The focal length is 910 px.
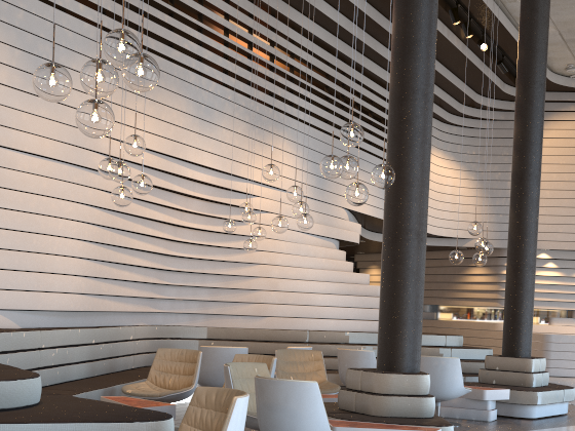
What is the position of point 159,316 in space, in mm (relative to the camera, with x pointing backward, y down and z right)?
(-11919, 1326, -1677)

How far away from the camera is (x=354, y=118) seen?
50.2ft

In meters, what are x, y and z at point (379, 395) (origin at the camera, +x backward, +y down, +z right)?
(-7.21, 1.45, 0.74)

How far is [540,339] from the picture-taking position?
1898 centimetres

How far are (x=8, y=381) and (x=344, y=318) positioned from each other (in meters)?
8.39

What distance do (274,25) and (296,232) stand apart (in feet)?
9.40

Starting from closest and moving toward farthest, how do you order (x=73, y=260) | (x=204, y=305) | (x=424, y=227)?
1. (x=424, y=227)
2. (x=73, y=260)
3. (x=204, y=305)

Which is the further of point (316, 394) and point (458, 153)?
point (458, 153)

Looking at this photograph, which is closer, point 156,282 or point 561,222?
point 156,282

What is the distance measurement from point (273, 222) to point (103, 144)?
207cm

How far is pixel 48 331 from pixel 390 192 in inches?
135

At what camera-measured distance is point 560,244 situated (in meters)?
19.0

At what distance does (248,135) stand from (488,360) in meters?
4.28

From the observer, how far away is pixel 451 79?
57.1ft

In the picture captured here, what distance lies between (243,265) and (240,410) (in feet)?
26.2

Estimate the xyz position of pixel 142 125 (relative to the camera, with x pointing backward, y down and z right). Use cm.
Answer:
(-1014, -95, -156)

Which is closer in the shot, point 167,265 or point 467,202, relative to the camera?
point 167,265

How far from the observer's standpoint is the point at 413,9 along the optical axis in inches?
304

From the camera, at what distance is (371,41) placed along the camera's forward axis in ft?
48.9

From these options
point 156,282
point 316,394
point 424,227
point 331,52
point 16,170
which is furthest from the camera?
point 331,52

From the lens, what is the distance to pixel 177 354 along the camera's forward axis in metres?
8.88

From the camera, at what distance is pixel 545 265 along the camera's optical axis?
1951 cm

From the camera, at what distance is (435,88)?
17678 mm
